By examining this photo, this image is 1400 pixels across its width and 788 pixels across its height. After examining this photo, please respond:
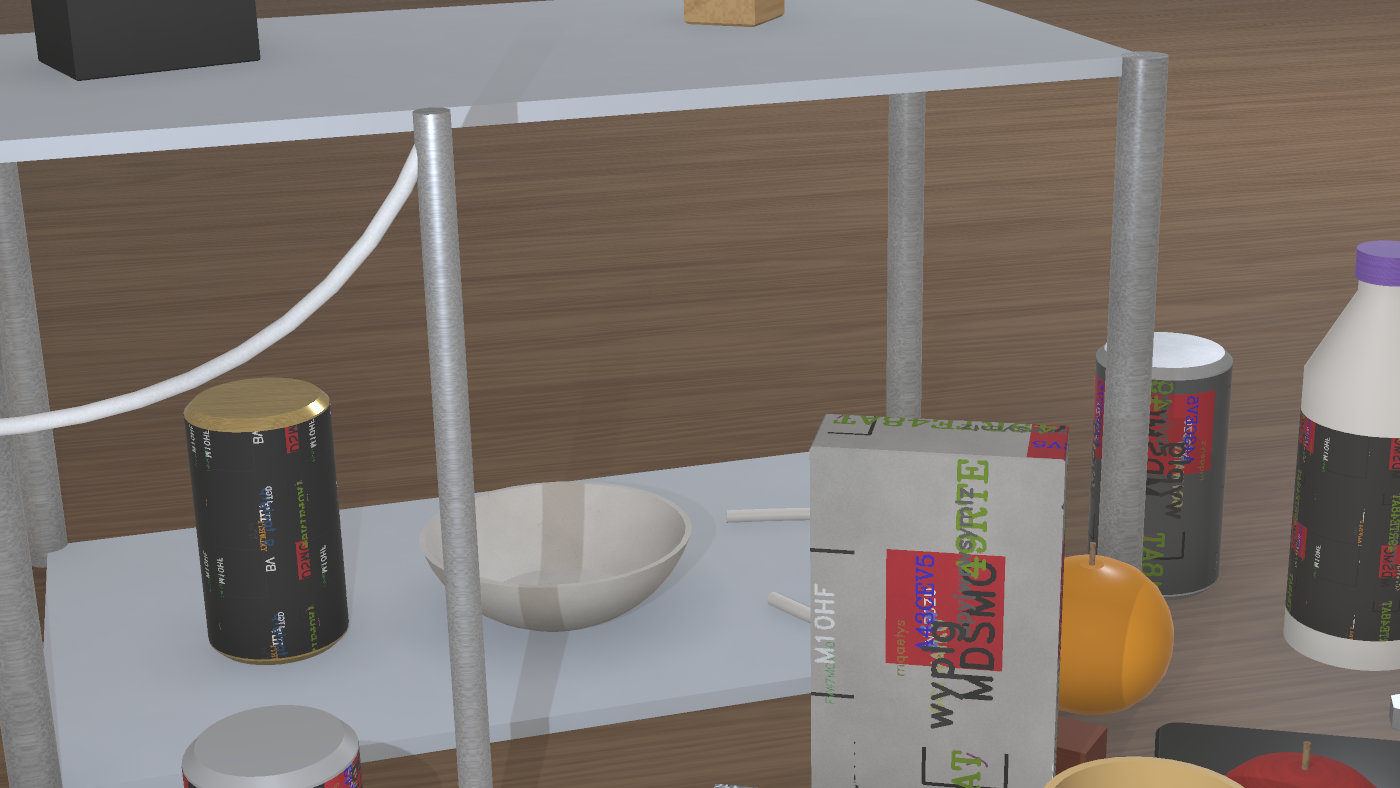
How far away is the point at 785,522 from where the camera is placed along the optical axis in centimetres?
109.8

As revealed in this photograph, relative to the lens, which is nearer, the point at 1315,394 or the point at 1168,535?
the point at 1315,394

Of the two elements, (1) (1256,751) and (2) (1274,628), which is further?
(2) (1274,628)

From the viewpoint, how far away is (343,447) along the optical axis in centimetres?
124.8

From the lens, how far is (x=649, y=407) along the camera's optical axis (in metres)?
1.305

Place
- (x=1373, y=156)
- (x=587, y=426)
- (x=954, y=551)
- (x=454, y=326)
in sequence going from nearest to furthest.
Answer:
(x=454, y=326), (x=954, y=551), (x=587, y=426), (x=1373, y=156)

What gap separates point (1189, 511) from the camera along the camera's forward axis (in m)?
0.995

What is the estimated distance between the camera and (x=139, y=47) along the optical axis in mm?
883

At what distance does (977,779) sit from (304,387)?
365 millimetres

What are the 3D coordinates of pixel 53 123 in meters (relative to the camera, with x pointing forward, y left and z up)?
(0.786, 0.250, 0.104)

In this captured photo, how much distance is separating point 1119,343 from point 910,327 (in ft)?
0.917

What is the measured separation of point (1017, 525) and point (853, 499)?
0.061 m

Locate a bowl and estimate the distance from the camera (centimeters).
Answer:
(568,551), 104.2 centimeters

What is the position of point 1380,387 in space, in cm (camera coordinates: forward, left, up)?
(89.6, -29.9, 0.3)

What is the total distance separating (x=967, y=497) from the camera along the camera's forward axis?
755 millimetres

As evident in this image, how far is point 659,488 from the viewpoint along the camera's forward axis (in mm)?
1149

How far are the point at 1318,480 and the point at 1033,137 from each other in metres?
1.174

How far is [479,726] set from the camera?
717 millimetres
